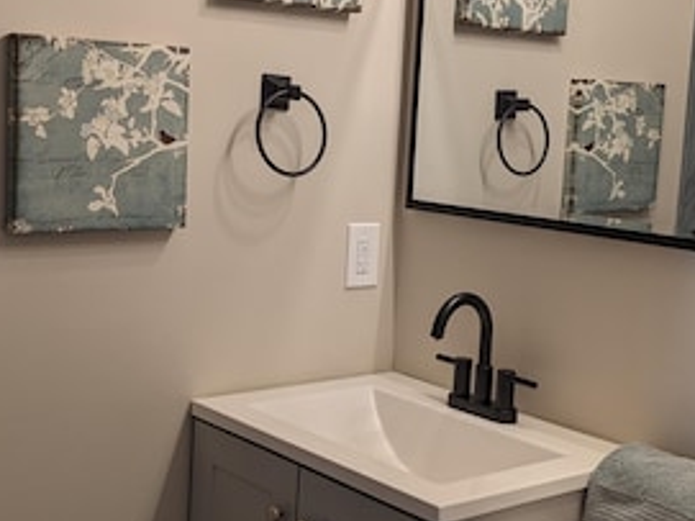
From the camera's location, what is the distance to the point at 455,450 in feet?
6.98

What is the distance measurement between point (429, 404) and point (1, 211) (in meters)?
0.90

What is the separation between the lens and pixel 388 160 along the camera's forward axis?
93.6 inches

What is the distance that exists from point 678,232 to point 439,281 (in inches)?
23.8

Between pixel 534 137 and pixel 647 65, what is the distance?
283 millimetres

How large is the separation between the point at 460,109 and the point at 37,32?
0.86 meters

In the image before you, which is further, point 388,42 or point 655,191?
point 388,42

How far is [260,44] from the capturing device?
2122 mm

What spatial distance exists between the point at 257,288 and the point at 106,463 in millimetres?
439

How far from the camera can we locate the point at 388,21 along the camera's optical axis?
7.62ft

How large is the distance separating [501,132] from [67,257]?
0.87 metres

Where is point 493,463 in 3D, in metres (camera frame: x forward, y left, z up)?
(2.06, -0.27, -0.37)

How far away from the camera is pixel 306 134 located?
7.33 feet

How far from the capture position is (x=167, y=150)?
1994 millimetres

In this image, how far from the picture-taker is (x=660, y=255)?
1.93 metres

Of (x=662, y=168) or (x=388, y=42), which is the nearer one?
(x=662, y=168)

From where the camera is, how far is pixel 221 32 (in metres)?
2.07

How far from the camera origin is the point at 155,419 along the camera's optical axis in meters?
2.09

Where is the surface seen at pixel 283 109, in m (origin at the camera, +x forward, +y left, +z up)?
(2.18, 0.13, 0.30)

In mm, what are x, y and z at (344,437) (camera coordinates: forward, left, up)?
(2233, 5, -351)
